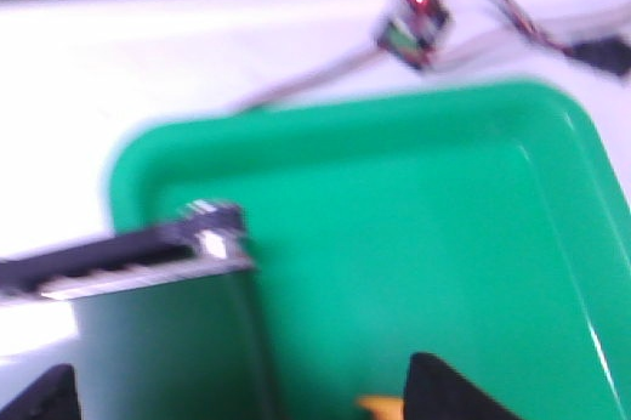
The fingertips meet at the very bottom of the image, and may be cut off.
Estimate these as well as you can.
> How far away does the green tray near <452, 225> sit from the point where this was shot, in centimeters?
roughly 33.0 cm
